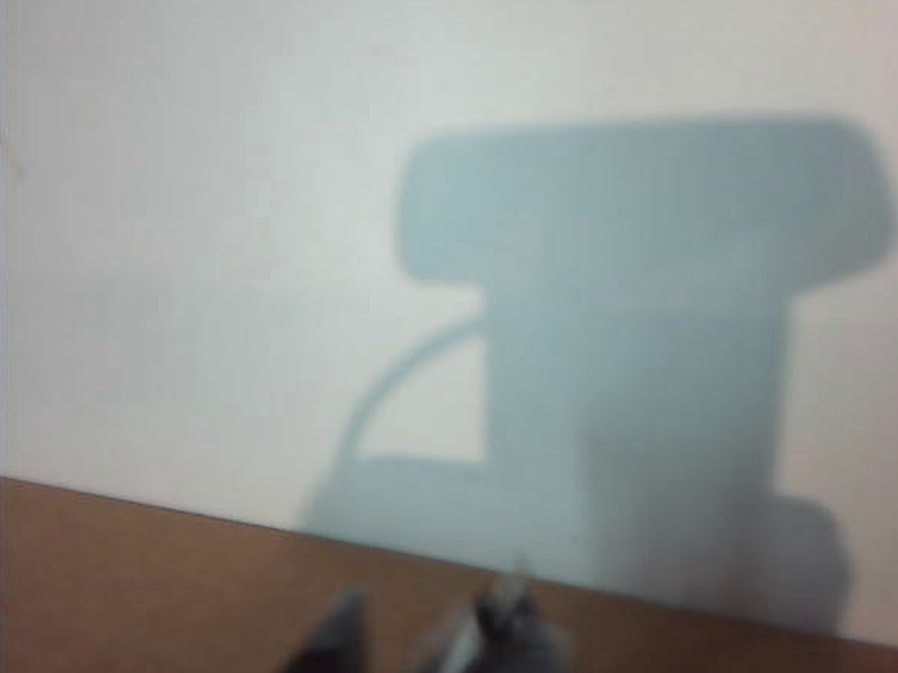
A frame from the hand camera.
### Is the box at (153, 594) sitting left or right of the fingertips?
Hmm, left.

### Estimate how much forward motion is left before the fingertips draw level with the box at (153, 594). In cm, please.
3.9 centimetres more.

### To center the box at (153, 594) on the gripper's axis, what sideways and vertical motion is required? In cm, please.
The gripper should go 6.6 centimetres to the left and 4.3 centimetres down.

